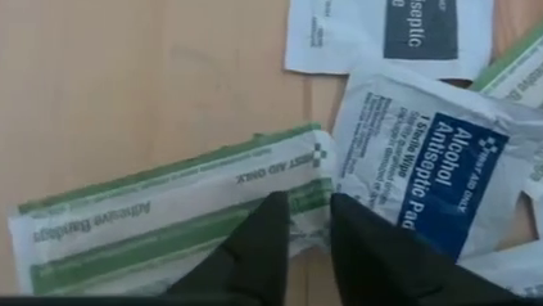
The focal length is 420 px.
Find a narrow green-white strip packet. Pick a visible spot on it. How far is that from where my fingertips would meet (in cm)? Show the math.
Where the fingertips would meet: at (310, 208), depth ≈ 10.9 cm
Narrow green-white strip packet: at (111, 238), depth ≈ 9.8 cm
Ahead = object depth − fingertip depth = 9.8 − 10.9 = -1.1 cm
Right of the fingertips ≈ -4.8 cm
Down from the fingertips ≈ 0.5 cm
Straight-line distance = √(ahead² + right² + down²) = √((-1.1)² + (-4.8)² + 0.5²) = 4.9 cm
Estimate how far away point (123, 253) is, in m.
0.097
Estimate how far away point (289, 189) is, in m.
0.098
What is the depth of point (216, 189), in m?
0.098
